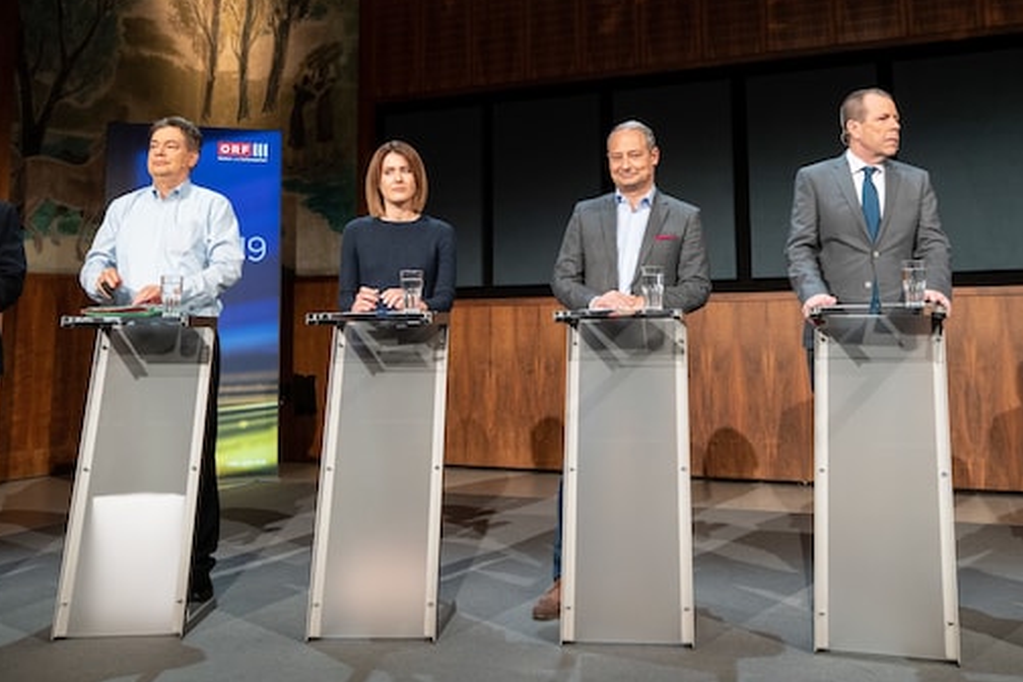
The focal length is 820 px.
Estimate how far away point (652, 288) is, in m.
2.607
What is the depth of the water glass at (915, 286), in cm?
244.3
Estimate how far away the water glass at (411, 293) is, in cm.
267.0
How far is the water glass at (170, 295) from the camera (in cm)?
264.3
